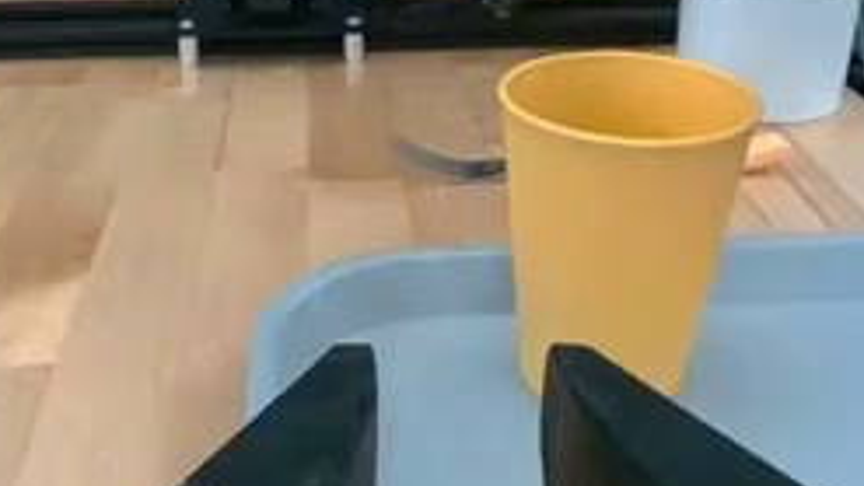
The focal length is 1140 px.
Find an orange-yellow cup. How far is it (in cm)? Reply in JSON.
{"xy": [666, 180], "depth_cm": 34.0}
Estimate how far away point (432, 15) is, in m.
0.794
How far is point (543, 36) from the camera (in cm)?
79.5
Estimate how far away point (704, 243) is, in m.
0.361
